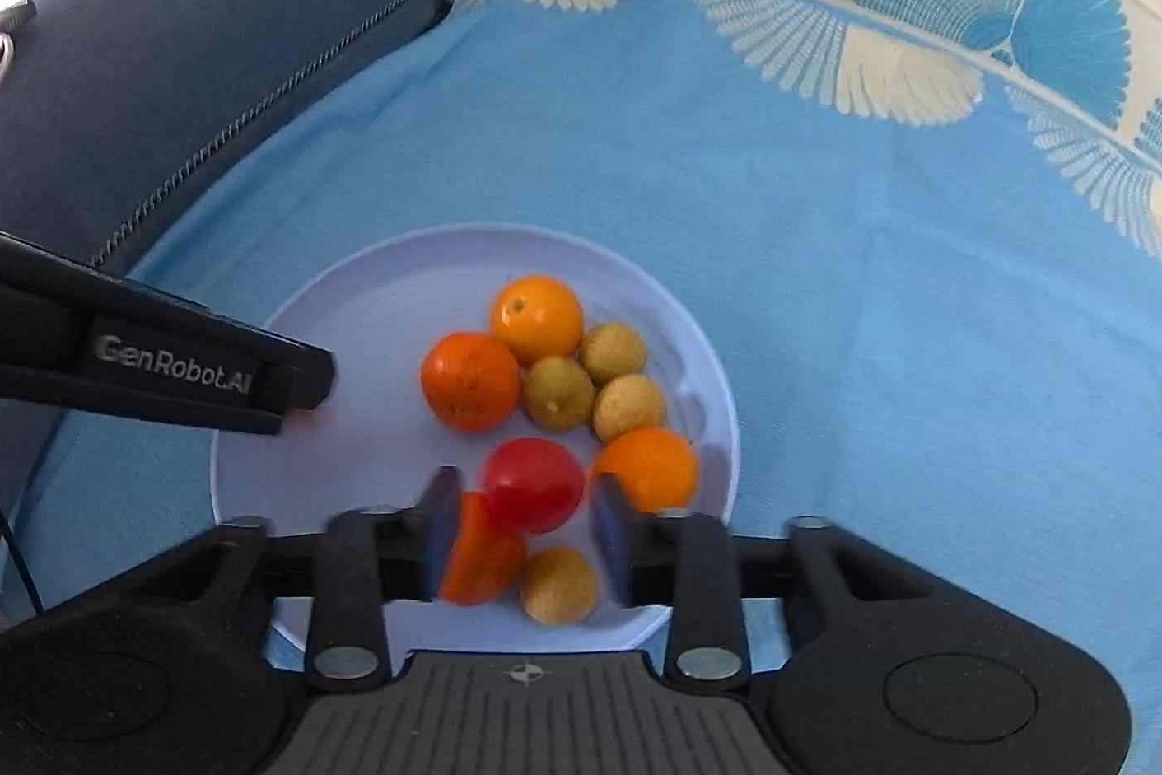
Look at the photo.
The distance from the orange fruit at <469, 372> to the plate at <372, 447> is 2.0 in.
A grasp on the orange fruit at <469, 372> requires a jaw opening of about 1.4 in.
From the lens, the blue sheet at <963, 369> is about 9.5 in away.
The camera is separated from the orange fruit at <469, 372> by 8.6 in.
